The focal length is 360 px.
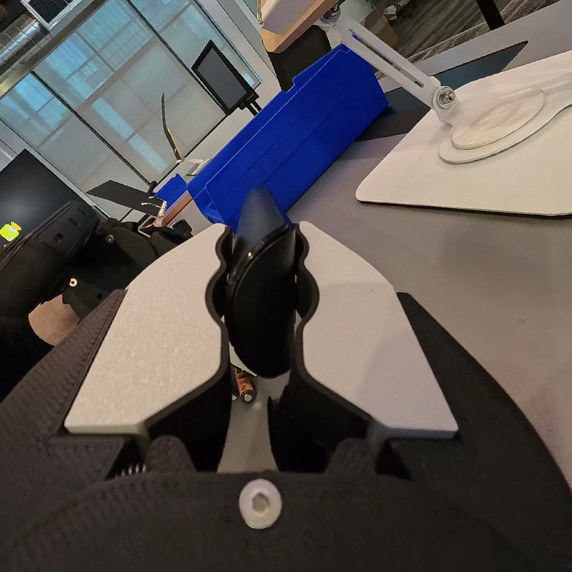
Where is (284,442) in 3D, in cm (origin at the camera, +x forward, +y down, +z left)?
(20.5, 8.3, 0.2)

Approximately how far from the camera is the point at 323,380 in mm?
74

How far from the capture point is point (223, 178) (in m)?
0.424

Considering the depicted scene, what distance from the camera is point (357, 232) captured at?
0.315 metres

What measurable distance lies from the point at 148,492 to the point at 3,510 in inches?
0.84

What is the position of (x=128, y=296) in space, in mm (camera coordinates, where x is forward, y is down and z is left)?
(89, 2, 40)

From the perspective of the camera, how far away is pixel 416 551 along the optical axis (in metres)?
0.050

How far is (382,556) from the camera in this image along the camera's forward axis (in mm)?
49

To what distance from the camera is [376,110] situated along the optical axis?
19.04 inches

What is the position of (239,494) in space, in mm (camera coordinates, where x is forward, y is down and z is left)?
(53, 29, 7)

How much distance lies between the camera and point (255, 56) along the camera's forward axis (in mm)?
4687

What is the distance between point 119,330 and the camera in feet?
0.263

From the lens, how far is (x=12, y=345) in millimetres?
417
